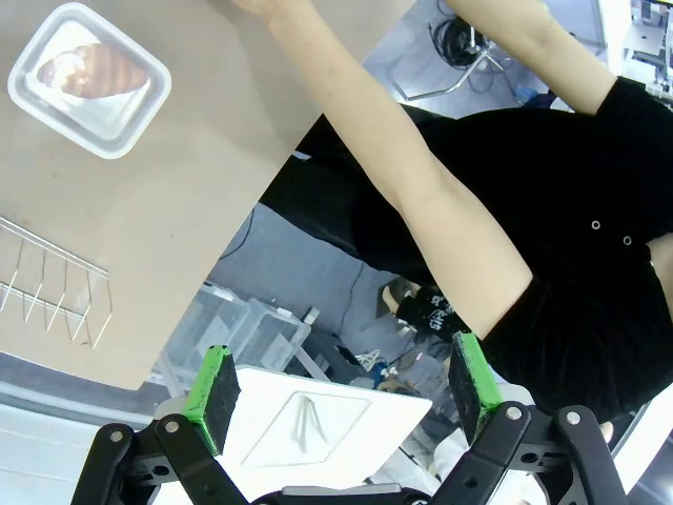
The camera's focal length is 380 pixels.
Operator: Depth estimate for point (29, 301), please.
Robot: 436 mm
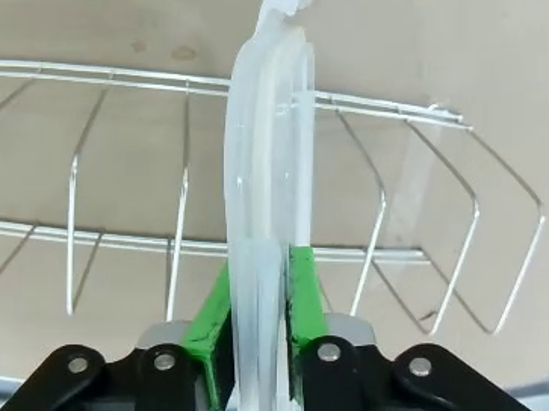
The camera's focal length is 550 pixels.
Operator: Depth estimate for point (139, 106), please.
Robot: 265 mm
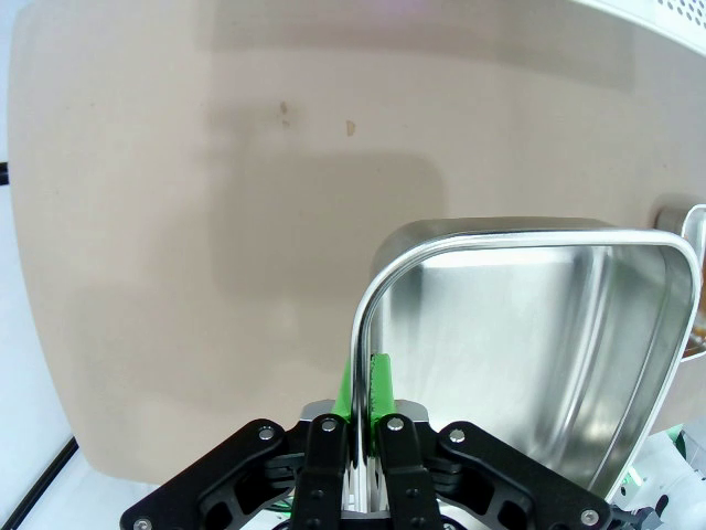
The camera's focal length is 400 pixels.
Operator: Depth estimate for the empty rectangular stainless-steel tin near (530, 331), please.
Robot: 201 mm
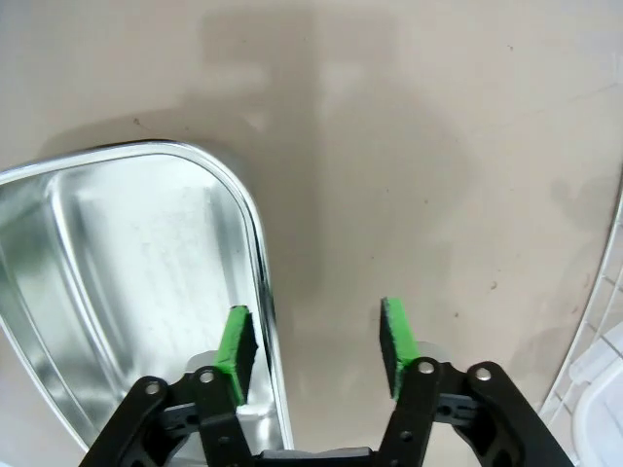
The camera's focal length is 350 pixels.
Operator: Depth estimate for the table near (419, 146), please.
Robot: 143 mm
